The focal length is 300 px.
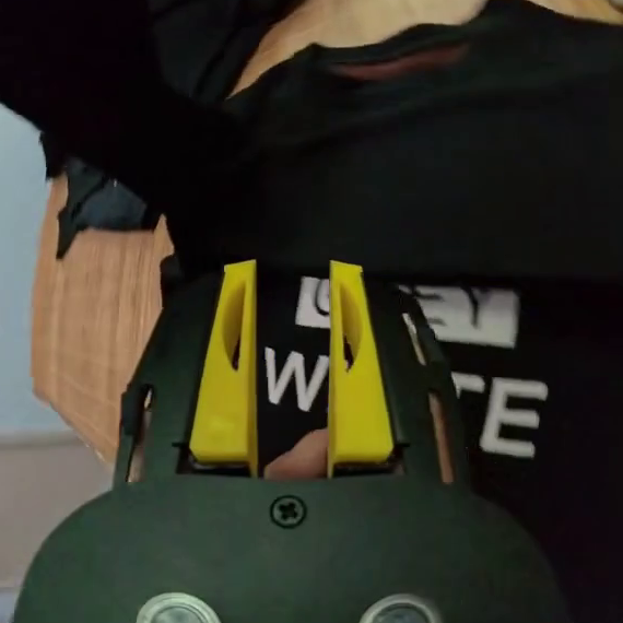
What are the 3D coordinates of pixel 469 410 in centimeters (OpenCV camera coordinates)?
(8.4, 5.4, 14.8)

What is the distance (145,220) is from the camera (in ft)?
0.976

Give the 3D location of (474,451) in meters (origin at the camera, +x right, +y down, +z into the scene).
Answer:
(0.089, 0.077, 0.144)

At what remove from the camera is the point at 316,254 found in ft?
0.623

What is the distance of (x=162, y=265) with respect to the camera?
0.275m

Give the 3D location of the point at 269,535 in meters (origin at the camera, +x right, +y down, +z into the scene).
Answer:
(-0.007, 0.039, 0.045)

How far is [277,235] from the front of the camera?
20.7 centimetres

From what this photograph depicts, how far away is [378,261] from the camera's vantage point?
169 millimetres

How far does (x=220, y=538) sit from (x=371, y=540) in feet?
0.084

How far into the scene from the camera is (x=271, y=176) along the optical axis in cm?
21.0

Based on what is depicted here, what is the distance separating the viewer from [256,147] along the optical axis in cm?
21.7

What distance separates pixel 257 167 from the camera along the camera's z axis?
0.215 metres

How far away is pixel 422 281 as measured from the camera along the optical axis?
0.534ft
